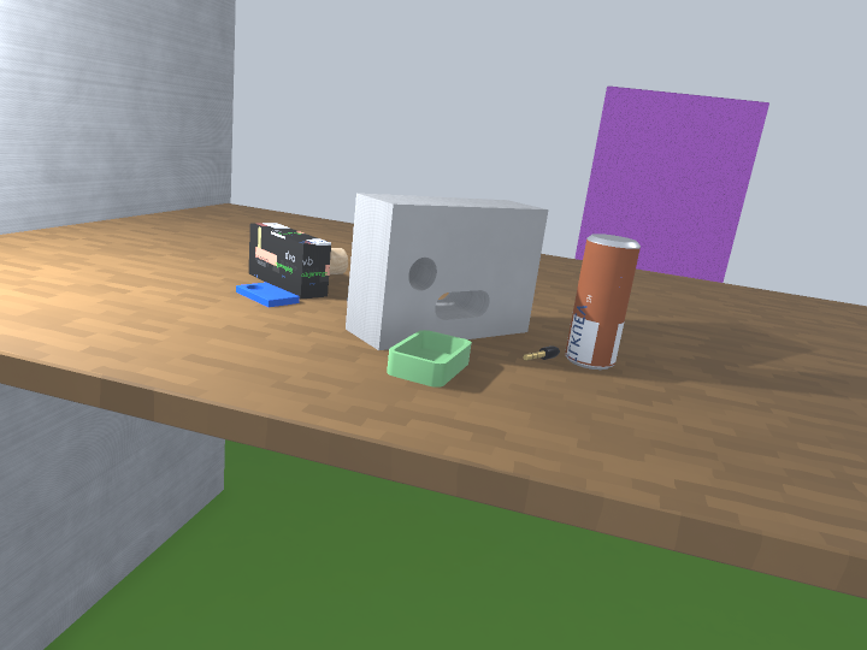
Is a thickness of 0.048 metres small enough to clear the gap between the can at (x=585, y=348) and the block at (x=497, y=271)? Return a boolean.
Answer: true
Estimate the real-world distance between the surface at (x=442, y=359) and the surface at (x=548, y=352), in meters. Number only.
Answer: 0.119
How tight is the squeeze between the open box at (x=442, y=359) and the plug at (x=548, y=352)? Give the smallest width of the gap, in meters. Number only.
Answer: 0.060
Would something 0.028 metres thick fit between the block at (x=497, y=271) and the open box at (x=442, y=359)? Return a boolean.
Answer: false
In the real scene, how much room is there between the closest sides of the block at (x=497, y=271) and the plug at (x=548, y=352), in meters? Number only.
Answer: 0.069
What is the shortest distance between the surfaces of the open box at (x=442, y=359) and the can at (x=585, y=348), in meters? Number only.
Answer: 0.114
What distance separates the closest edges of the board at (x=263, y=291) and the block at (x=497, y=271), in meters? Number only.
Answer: 0.101
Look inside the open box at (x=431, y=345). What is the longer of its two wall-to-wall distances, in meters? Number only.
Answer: 0.075
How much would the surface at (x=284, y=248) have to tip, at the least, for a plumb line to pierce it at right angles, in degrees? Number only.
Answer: 90
